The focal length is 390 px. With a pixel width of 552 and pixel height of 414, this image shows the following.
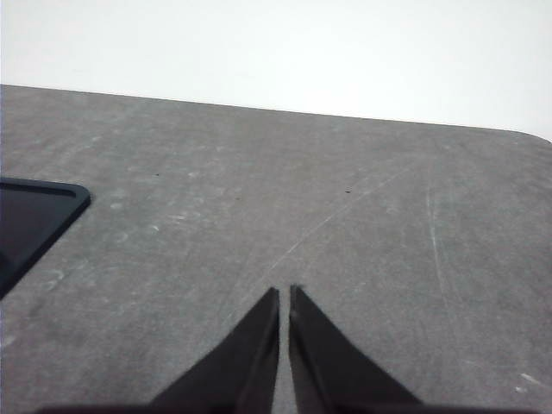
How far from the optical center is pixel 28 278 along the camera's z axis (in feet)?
0.984

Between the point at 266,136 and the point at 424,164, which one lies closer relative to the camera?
the point at 424,164

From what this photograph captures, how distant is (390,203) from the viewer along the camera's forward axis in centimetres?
44.9

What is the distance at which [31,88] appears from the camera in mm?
698

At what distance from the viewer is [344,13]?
0.621m

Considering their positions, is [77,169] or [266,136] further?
[266,136]

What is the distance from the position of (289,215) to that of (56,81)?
0.551 meters

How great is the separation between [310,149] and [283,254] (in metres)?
0.251

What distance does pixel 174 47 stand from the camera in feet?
2.160

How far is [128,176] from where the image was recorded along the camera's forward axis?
0.452 metres

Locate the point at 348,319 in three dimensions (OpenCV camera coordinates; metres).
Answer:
(0.048, 0.085, 0.292)

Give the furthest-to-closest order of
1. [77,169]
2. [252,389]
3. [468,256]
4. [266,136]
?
[266,136] > [77,169] > [468,256] > [252,389]

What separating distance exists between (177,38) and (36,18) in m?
0.233

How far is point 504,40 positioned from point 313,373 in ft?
2.361

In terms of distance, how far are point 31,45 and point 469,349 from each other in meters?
0.778

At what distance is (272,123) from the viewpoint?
0.649 meters

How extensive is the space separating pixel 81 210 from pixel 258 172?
0.203m

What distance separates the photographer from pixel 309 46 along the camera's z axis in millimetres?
649

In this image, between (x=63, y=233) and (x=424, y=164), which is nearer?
(x=63, y=233)

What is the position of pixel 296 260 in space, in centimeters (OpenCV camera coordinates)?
(1.1, 4.9, 34.6)

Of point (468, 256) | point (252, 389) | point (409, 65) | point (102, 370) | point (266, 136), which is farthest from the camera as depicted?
point (409, 65)

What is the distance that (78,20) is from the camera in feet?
2.107

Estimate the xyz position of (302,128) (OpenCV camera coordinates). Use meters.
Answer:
(0.031, -0.129, 0.644)
